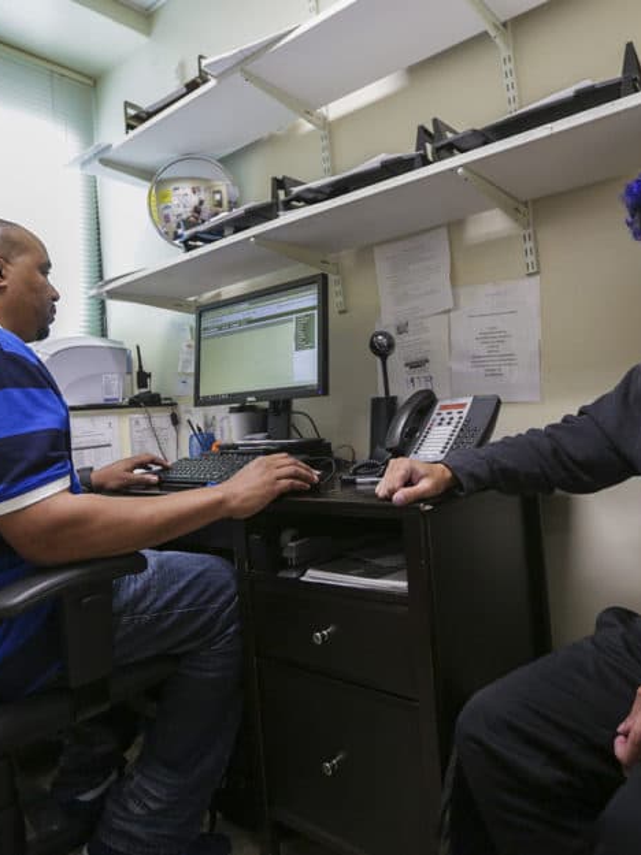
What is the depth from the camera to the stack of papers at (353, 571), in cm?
119.9
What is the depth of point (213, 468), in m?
1.465
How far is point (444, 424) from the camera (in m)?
1.363
